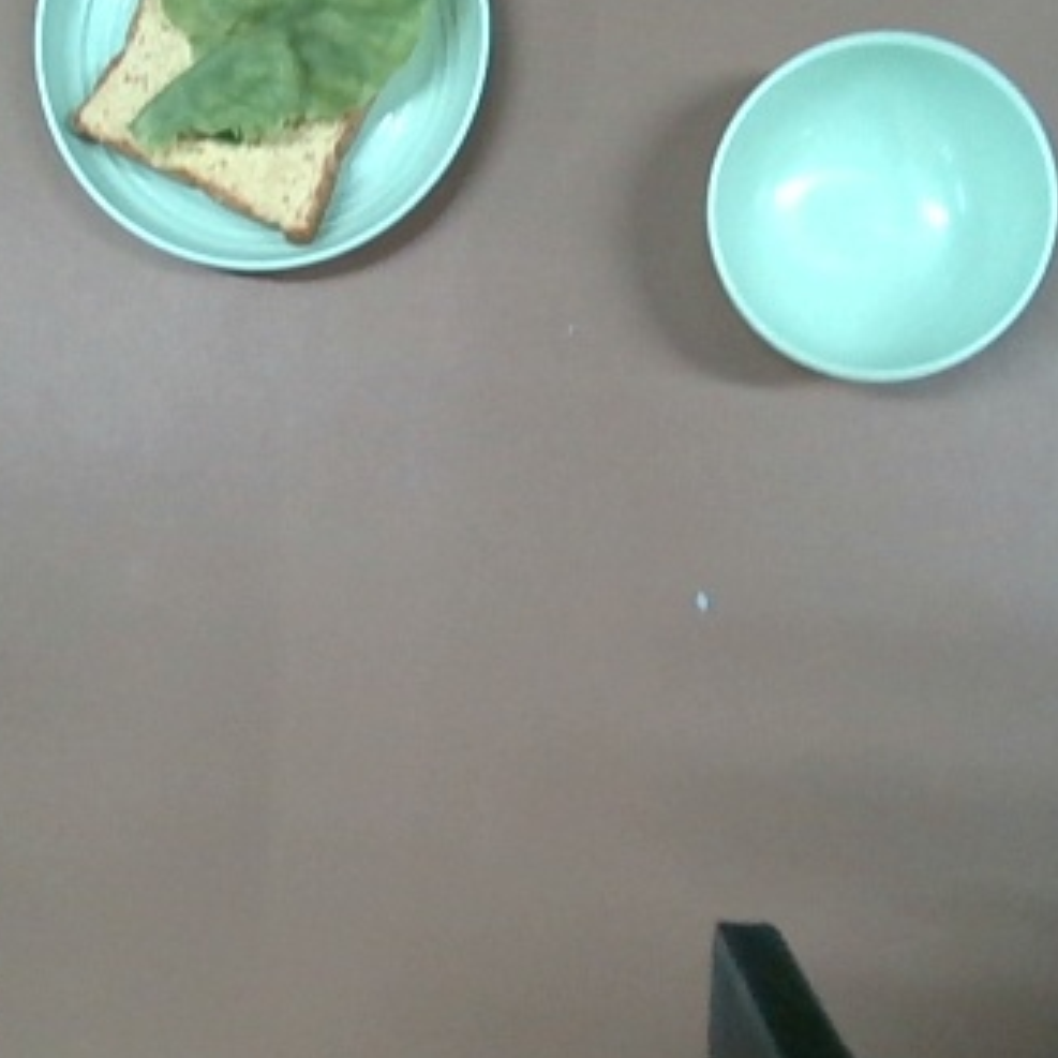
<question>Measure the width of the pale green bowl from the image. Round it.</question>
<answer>Approximately 14 cm</answer>
